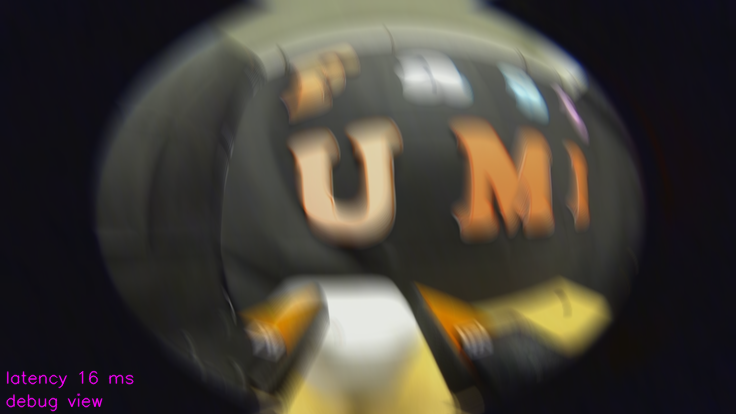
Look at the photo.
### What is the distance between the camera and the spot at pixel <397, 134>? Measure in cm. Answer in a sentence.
It's 44.8 cm away.

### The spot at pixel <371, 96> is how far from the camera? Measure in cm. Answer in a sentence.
It's 46.8 cm away.

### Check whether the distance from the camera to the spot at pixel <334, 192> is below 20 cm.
no

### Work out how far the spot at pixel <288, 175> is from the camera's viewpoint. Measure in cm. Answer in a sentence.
I'd estimate 52.6 cm.

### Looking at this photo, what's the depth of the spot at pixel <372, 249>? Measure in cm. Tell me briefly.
49.5 cm from the camera.

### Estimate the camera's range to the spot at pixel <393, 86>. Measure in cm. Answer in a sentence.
I'd say 45.2 cm.

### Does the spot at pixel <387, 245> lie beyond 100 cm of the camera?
no

